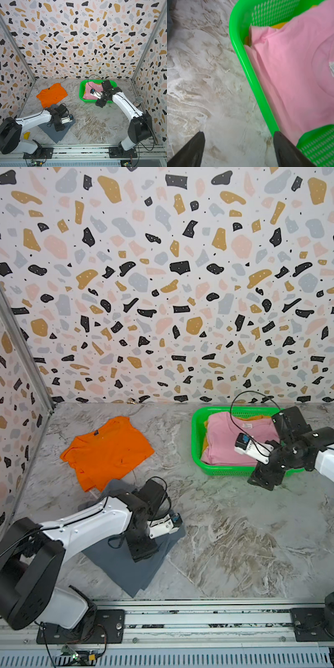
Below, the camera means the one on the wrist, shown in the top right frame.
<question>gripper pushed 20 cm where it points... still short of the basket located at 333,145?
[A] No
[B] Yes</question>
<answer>[A] No</answer>
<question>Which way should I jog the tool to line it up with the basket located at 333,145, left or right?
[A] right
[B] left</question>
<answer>[A] right</answer>
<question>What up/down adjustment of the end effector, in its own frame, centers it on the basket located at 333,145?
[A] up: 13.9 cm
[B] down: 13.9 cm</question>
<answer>[B] down: 13.9 cm</answer>
